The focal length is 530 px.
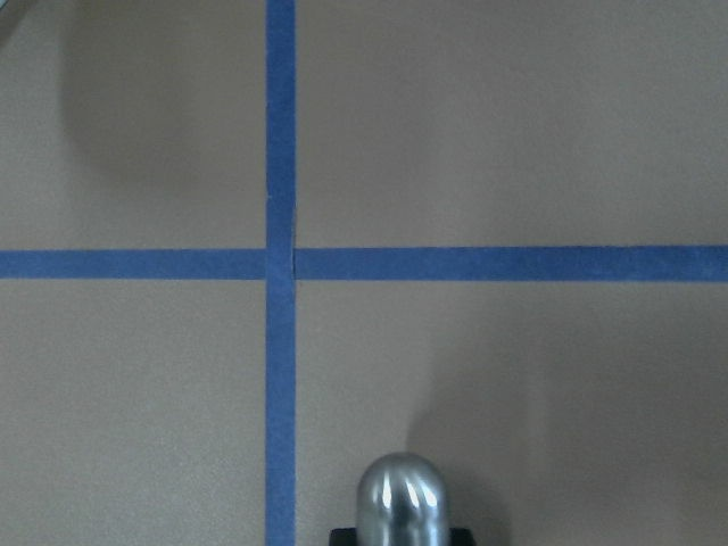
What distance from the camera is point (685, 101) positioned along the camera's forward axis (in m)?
0.142

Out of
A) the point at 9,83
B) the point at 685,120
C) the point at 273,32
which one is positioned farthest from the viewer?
the point at 9,83

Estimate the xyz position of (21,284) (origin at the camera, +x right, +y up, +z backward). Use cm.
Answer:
(-12.1, -0.3, -18.6)

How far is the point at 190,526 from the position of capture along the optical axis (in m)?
0.173

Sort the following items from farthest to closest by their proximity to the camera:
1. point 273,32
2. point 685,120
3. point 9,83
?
point 9,83 > point 273,32 > point 685,120

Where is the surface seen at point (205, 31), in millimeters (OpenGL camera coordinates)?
(-52, 79, -171)

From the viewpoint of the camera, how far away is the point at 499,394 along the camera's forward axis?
0.153 metres

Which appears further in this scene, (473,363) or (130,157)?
(130,157)

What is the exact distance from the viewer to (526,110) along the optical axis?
0.151m

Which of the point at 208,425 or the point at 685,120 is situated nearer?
the point at 685,120

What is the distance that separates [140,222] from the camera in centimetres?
17.6

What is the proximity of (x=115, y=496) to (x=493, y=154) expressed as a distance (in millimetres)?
166

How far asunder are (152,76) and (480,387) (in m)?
0.145

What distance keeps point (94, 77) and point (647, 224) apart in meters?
0.181

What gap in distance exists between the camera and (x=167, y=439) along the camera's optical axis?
175mm

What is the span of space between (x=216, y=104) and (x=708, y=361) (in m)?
0.163

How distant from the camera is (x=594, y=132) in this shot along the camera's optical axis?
0.147 metres

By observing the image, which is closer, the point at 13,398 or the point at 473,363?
the point at 473,363

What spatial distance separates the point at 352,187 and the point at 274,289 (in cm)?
4.0

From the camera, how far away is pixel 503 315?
15.2 centimetres

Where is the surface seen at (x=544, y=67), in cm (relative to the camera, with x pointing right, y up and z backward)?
(5.1, 5.9, -15.0)

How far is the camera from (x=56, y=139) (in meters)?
0.183

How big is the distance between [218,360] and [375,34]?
11.2 centimetres
